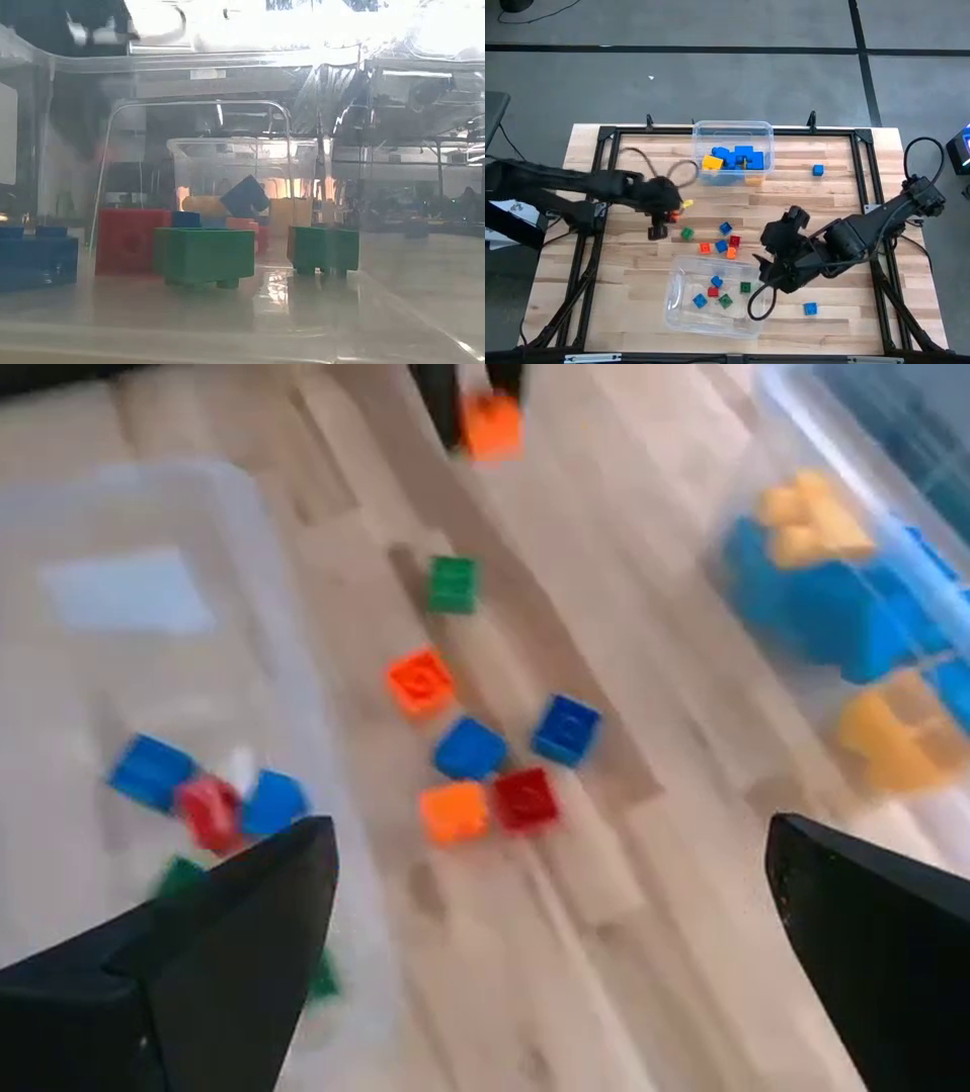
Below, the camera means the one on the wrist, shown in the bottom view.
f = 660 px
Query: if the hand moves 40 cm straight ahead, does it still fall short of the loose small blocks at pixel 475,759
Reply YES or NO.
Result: NO.
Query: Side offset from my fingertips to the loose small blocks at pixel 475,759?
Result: The TCP must translate sideways to align with the loose small blocks at pixel 475,759, by 2.2 cm to the left.
